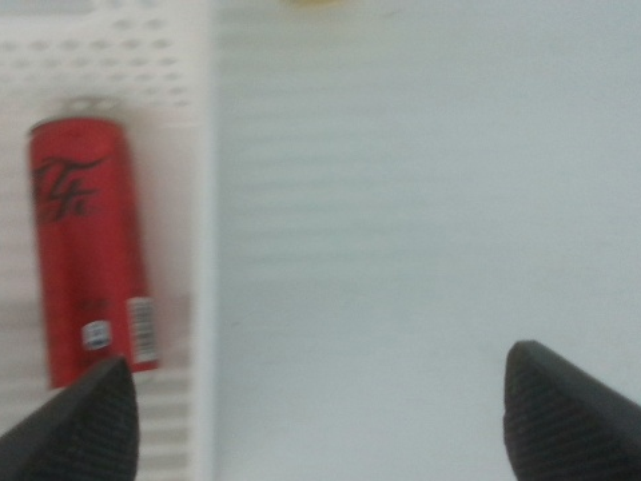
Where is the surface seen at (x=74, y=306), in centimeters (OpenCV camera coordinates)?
(-12.7, 3.4, 31.1)

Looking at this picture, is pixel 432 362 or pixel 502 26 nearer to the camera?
pixel 432 362

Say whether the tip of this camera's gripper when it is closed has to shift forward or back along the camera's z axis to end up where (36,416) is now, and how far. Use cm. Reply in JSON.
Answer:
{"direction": "back", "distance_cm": 2.8}

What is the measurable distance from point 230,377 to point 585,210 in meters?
0.24

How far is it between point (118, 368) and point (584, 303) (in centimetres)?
33.1

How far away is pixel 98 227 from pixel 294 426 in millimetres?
158

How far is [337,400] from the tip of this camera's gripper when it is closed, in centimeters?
24.6

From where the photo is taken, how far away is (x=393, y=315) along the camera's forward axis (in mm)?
370

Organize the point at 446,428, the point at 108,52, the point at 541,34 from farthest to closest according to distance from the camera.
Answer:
the point at 541,34
the point at 446,428
the point at 108,52

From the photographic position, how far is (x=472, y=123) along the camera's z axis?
1.317 feet

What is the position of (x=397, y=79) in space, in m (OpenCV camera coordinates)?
(0.051, -0.108, 0.408)

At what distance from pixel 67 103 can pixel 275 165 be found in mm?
129

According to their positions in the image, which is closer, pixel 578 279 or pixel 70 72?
pixel 70 72

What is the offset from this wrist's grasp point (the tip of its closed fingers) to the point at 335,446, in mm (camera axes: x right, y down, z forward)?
(8, 89, 232)

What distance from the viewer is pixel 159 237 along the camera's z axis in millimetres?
366

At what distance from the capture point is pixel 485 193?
1.279ft

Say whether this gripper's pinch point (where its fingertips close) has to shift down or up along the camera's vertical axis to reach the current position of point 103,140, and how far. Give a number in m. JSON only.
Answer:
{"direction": "up", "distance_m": 0.087}

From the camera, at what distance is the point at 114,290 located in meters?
0.32

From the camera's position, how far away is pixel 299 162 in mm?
392

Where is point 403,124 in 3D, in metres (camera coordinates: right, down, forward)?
(0.055, -0.076, 0.400)

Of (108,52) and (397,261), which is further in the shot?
(397,261)

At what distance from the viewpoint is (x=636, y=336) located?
0.37 metres

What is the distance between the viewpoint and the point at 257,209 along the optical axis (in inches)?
15.08

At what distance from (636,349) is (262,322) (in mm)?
225

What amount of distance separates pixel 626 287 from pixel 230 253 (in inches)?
9.64

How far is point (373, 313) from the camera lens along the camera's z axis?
37.0 centimetres

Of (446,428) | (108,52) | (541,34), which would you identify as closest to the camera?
(108,52)
